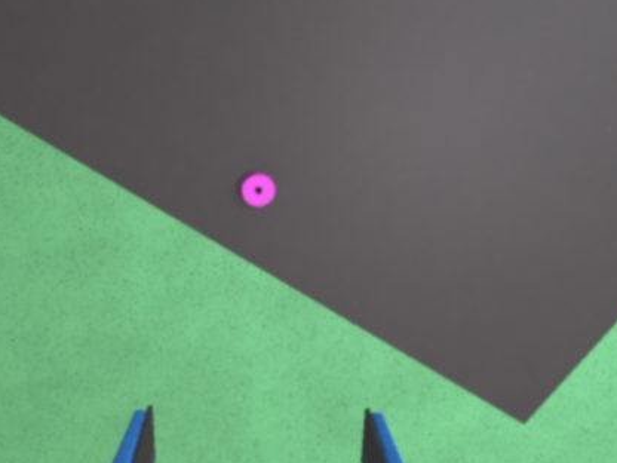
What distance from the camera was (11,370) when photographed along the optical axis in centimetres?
39.3

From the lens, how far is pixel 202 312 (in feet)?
1.302

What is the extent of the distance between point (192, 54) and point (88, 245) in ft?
0.494

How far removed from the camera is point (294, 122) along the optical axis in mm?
359

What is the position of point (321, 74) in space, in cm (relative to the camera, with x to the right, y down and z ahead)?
(0.8, -10.2, 35.1)

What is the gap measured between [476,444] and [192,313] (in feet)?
0.844

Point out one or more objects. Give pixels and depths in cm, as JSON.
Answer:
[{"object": "gear", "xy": [261, 195], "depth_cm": 36.5}]

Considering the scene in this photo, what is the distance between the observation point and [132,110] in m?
0.343

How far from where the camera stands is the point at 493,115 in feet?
1.232

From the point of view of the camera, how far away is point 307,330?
41.2cm

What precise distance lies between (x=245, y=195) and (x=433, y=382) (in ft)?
0.698

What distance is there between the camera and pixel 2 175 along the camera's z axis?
13.61 inches

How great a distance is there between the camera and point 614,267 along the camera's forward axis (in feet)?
1.397

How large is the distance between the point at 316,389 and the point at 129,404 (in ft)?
0.476

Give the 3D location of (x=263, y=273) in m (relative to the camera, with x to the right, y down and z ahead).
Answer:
(-0.033, 0.030, 0.393)
